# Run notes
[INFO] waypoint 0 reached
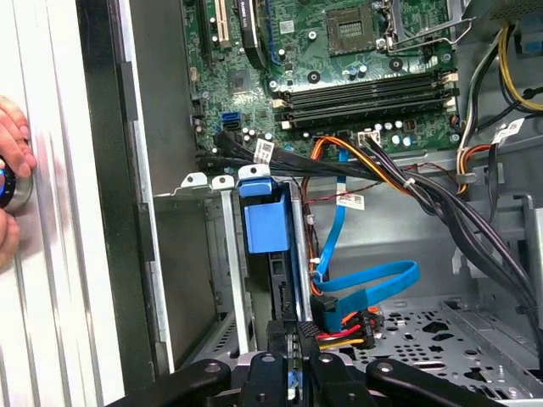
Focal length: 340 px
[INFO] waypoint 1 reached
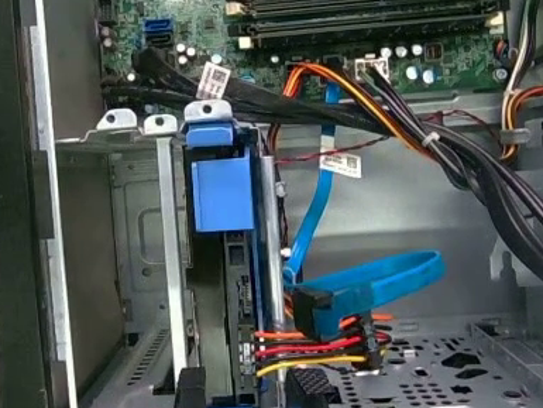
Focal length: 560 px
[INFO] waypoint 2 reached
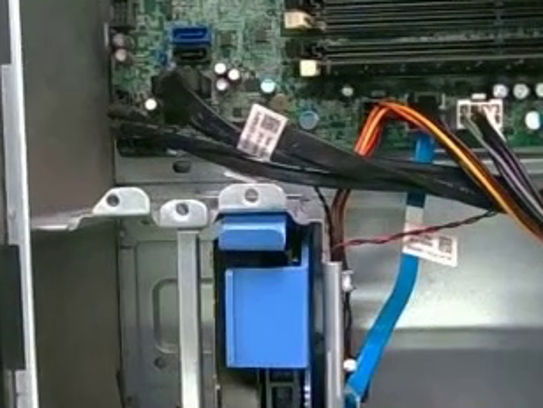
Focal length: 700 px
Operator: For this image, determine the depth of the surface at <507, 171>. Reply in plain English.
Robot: I'd estimate 26.2 centimeters.
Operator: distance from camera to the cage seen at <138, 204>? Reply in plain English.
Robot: The camera is 18.1 centimeters from the cage seen at <138, 204>.
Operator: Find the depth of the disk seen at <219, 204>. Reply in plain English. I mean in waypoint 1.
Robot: That's 20.5 centimeters.
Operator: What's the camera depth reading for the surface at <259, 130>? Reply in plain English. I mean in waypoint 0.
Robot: Maybe 32.3 centimeters.
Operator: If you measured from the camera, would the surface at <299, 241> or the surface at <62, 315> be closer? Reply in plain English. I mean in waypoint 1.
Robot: That's the surface at <62, 315>.
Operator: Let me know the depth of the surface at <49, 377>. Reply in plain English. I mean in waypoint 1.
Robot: Maybe 19.5 centimeters.
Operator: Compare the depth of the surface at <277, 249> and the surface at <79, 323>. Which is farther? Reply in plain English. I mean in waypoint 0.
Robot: The surface at <79, 323>.
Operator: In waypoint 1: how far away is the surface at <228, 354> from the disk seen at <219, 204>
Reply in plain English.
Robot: 5.8 centimeters or so.
